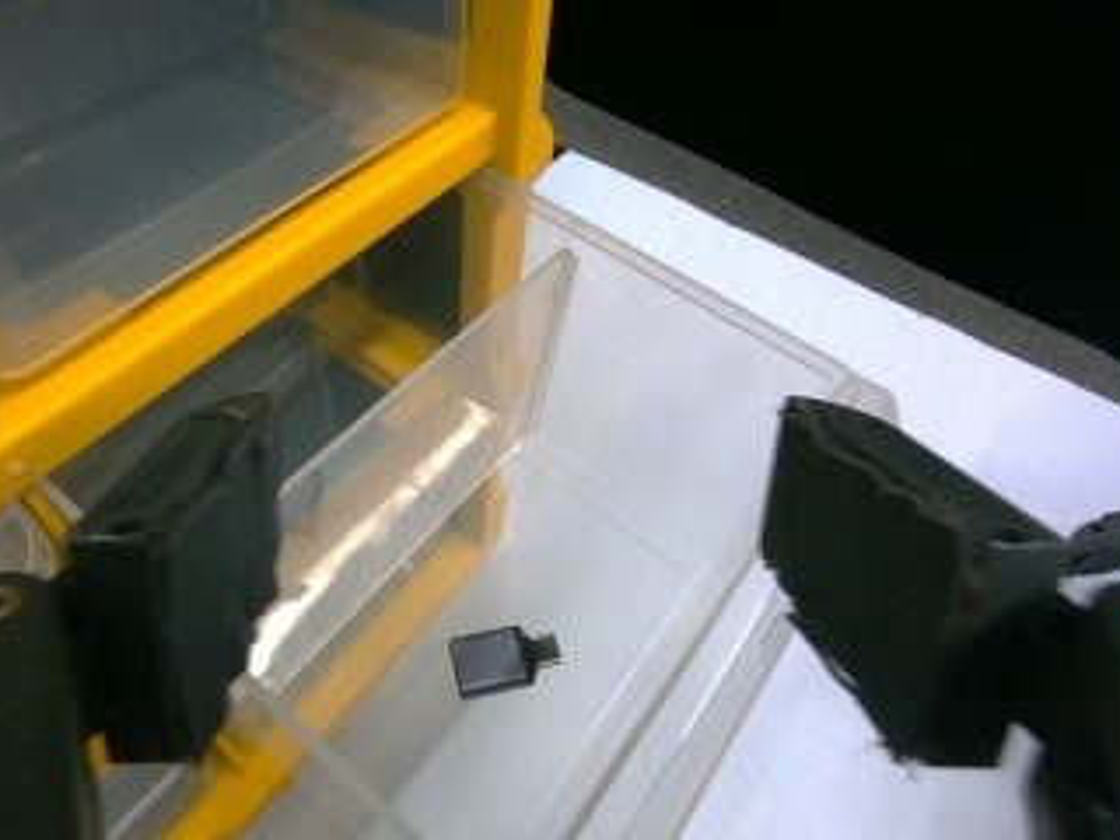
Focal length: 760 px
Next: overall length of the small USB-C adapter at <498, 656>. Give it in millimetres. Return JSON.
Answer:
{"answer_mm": 26}
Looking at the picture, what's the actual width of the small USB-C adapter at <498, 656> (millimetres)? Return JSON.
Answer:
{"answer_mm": 14}
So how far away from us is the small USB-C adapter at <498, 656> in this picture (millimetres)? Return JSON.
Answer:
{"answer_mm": 187}
